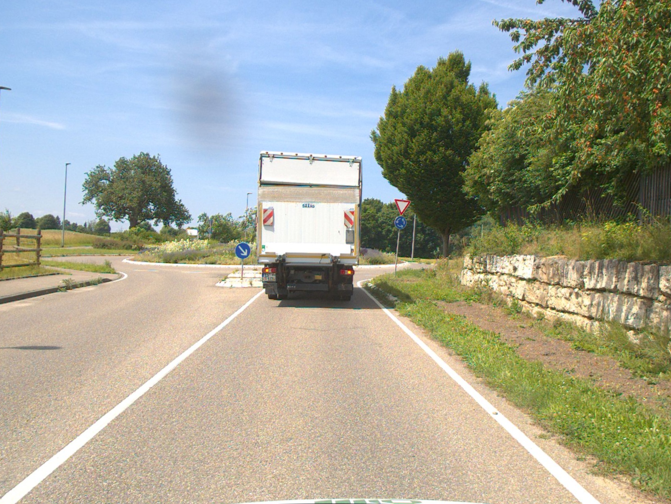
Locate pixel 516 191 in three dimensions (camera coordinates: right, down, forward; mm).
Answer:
(5585, -1778, 20938)

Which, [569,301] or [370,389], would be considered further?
[569,301]

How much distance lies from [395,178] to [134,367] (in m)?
26.9

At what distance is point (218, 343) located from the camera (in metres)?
10.3

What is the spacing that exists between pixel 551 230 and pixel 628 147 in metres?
4.44

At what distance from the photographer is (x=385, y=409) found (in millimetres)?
6396

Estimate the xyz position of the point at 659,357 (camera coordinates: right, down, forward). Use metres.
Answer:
(4.55, 1.41, 9.54)

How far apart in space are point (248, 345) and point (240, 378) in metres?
2.51

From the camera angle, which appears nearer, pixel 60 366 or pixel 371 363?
pixel 60 366

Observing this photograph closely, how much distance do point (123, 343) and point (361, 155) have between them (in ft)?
27.5

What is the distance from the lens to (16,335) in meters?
10.4

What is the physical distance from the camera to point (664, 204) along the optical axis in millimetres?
14008

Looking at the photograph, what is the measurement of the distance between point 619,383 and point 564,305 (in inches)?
224

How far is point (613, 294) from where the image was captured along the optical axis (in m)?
11.6

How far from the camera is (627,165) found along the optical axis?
14350 mm

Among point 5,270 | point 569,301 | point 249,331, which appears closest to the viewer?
point 249,331

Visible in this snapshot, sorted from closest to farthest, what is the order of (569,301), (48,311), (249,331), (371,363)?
(371,363) < (249,331) < (569,301) < (48,311)

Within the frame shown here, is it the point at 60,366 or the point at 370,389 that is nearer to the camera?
the point at 370,389

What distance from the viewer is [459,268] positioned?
24.1 metres

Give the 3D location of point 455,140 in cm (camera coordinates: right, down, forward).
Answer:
(563, -499, 3187)

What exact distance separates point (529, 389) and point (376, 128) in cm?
2910

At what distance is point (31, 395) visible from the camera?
6588mm

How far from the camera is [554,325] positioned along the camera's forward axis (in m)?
13.5
